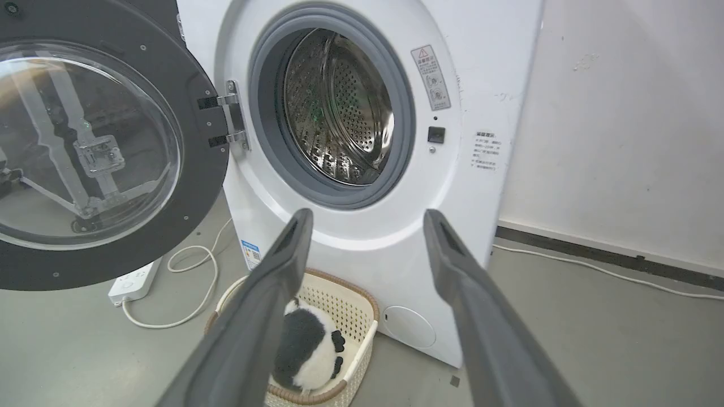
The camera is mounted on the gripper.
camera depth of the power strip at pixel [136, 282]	30.8 in
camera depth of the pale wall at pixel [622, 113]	25.1 in
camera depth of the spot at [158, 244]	20.4 in
